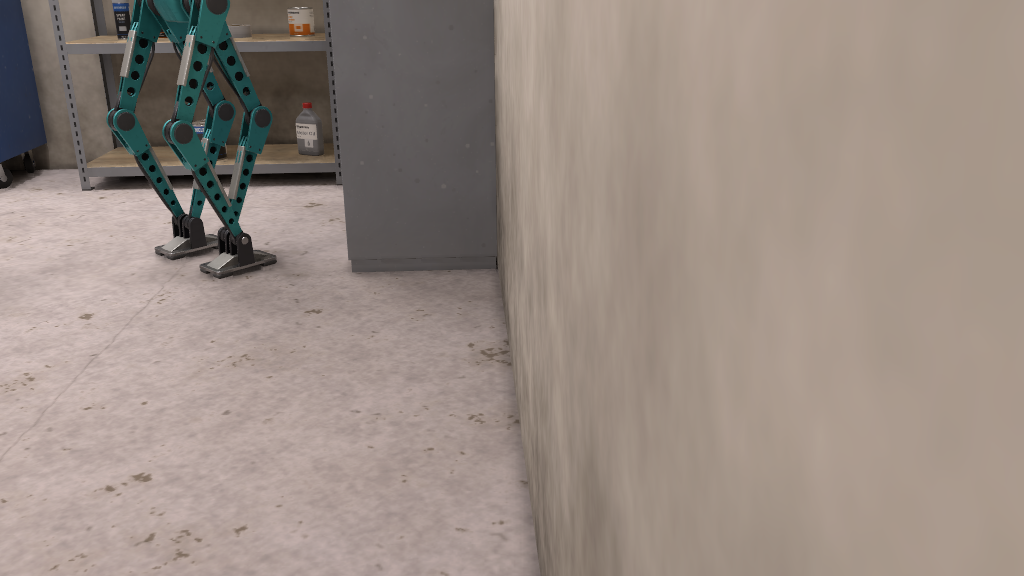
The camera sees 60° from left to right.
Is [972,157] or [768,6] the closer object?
[972,157]

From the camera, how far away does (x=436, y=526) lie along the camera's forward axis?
145.2 centimetres

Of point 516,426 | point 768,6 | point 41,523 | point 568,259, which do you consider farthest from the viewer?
point 516,426

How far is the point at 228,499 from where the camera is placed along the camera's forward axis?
5.025ft

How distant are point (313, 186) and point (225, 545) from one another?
2.52 metres

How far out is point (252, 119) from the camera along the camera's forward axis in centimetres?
266.4

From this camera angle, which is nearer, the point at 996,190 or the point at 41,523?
the point at 996,190

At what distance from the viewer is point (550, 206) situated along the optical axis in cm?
102.8

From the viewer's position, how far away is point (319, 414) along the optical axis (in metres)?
1.82

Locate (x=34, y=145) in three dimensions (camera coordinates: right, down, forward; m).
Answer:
(-2.138, -0.638, 3.951)

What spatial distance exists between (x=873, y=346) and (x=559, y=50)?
0.72m

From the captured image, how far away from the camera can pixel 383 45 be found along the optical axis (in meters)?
2.46

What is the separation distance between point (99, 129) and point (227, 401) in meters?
2.72

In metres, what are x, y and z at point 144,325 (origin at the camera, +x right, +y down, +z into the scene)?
(-0.954, 0.097, 2.290)

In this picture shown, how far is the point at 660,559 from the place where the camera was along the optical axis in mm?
478

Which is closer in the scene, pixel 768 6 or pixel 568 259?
pixel 768 6

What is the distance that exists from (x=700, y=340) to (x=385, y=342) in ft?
6.02

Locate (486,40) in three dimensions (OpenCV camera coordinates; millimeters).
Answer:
(-71, -692, 2468)

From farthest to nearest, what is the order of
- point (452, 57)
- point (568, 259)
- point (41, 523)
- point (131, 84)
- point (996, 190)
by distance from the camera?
point (131, 84) > point (452, 57) > point (41, 523) > point (568, 259) > point (996, 190)

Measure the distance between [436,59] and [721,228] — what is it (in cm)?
223.7

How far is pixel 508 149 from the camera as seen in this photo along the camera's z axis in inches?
75.46

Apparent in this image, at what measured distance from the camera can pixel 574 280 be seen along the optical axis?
82.1 cm

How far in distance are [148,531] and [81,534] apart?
0.351 ft
